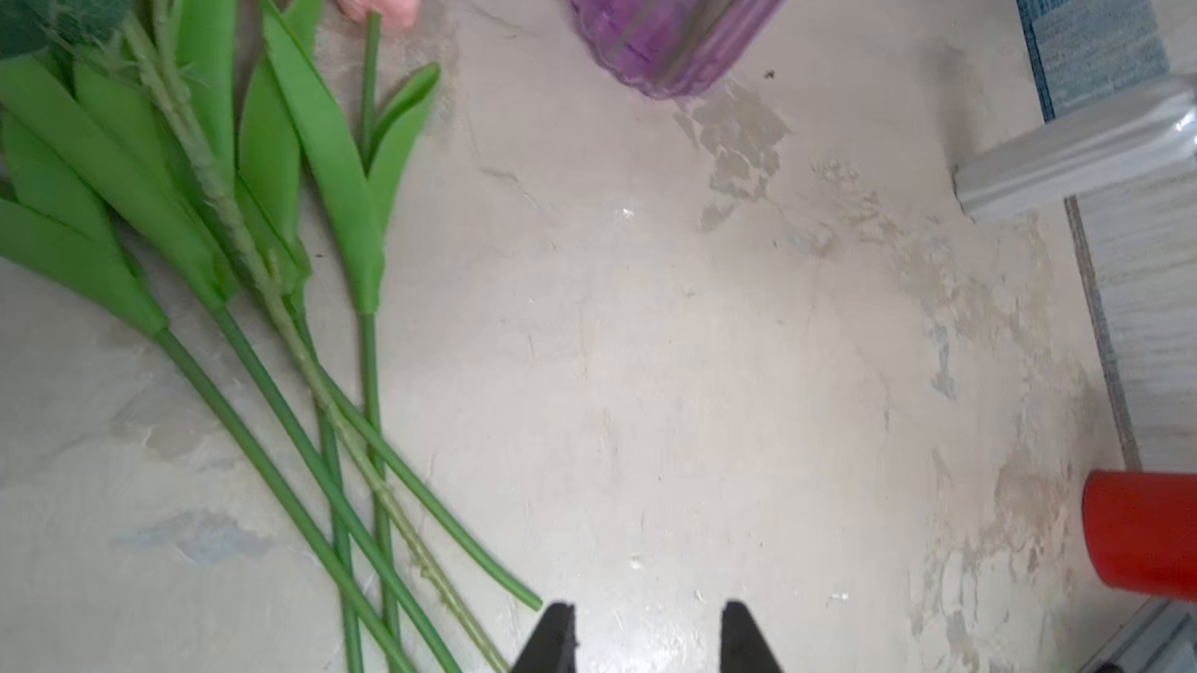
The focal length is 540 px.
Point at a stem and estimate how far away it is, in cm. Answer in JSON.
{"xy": [168, 343], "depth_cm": 18.5}
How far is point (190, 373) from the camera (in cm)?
18.8
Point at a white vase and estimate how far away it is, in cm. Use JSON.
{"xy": [1128, 137], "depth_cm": 39.1}
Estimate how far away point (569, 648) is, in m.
0.09
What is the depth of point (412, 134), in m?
0.24
